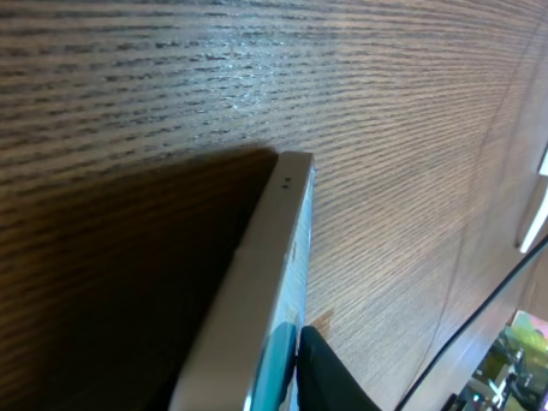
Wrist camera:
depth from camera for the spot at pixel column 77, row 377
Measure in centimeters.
The spot at pixel column 77, row 377 sits about 6.9 cm away.
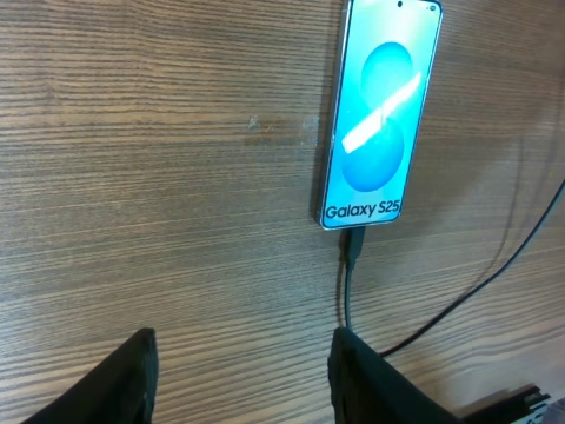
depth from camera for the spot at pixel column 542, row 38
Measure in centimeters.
The spot at pixel column 542, row 38 sits about 30.7 cm away.
